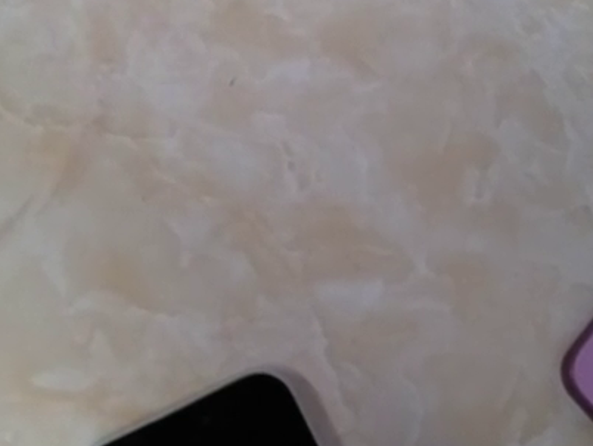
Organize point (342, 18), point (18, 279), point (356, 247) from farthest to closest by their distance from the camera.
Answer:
point (342, 18), point (356, 247), point (18, 279)

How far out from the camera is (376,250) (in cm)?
25.7

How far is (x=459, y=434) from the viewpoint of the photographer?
245 millimetres

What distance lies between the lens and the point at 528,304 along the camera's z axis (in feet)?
0.86

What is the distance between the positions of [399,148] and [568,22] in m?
0.10

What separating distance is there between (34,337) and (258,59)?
0.12 meters

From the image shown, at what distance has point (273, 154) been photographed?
25.8 cm

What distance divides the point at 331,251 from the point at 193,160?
0.183 ft

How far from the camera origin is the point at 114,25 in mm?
259

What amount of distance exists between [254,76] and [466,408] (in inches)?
5.39

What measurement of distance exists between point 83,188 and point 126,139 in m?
0.02

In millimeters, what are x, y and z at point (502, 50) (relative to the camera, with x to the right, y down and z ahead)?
(82, -68, 287)

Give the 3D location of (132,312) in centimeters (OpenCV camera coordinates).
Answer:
(-5.2, 2.9, 23.6)

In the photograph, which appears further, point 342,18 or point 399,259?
point 342,18

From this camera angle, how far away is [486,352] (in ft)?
0.83

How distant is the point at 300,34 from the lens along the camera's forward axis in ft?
0.89

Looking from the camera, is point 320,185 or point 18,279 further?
point 320,185

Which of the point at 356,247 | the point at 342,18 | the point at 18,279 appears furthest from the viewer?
the point at 342,18

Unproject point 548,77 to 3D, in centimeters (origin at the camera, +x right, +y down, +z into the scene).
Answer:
(10.0, -5.7, 28.8)

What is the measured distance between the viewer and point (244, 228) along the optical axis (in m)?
0.25

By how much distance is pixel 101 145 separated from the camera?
0.25m

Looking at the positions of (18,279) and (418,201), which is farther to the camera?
(418,201)

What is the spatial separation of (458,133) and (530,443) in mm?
114
